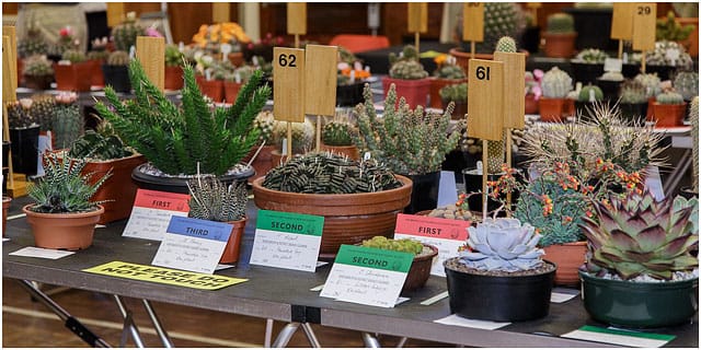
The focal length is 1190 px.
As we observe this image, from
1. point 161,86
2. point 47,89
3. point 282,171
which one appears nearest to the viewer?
point 282,171

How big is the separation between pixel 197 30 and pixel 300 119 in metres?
7.96

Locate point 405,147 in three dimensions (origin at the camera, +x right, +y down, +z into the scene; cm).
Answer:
(14, -7, 308)

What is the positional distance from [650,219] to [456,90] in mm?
2825

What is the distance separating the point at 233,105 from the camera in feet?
10.4

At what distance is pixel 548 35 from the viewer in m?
7.09

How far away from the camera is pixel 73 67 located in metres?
5.88

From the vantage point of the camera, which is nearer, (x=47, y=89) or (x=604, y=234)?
(x=604, y=234)

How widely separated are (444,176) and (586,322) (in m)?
1.10

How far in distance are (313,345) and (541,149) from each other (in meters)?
1.13

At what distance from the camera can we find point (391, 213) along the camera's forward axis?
2.84m

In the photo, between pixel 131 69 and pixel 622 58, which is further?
pixel 622 58

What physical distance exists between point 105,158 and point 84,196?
326 millimetres

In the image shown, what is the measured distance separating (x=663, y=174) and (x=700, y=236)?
11.4 feet

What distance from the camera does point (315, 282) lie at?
2623mm

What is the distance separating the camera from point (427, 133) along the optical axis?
310 cm

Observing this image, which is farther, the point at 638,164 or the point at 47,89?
the point at 47,89

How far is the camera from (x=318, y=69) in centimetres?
313

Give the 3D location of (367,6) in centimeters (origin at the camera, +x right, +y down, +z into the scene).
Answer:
(17, -165, 1158)

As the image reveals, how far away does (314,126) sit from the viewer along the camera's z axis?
4.21 metres

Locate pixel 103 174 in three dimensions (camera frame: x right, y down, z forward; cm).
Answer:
(-67, 0, 321)

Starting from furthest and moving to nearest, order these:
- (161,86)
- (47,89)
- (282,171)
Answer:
(47,89)
(161,86)
(282,171)

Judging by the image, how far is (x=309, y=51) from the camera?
314 centimetres
